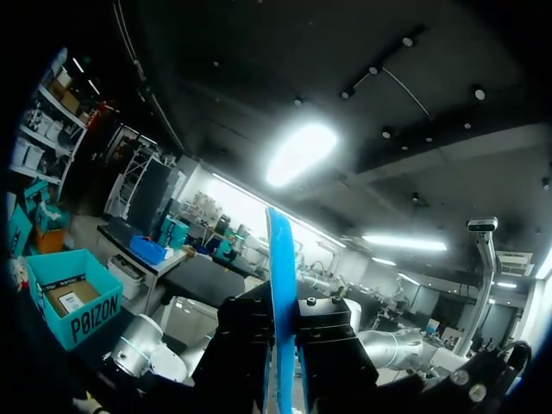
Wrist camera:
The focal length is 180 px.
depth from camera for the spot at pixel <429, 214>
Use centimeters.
222.4 cm
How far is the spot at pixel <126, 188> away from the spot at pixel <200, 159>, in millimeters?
2386 mm
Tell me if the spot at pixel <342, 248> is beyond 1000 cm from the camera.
No
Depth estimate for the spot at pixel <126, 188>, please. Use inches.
102.7 in
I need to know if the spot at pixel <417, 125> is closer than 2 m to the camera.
Yes
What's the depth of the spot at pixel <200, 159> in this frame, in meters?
4.609 m
